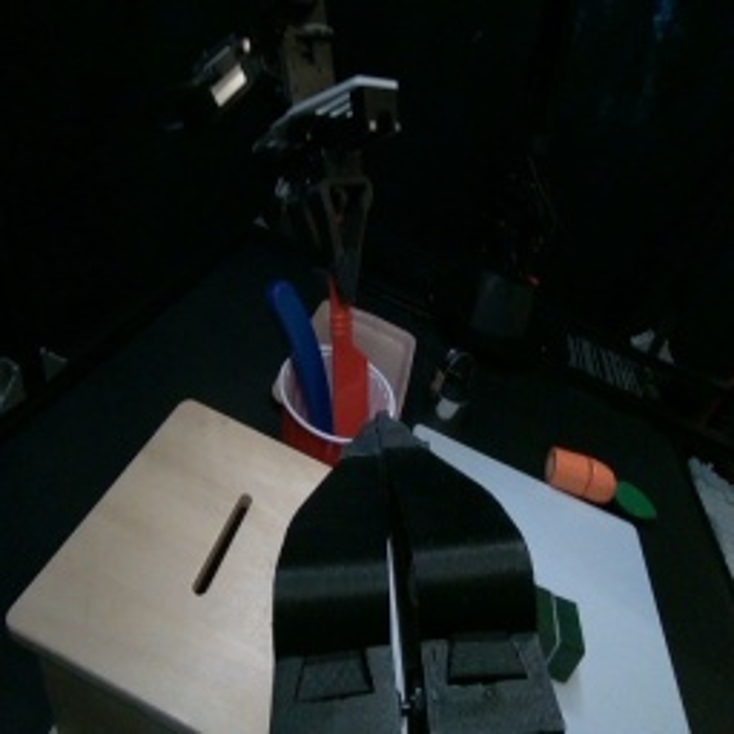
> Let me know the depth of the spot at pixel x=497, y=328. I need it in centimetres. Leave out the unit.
71
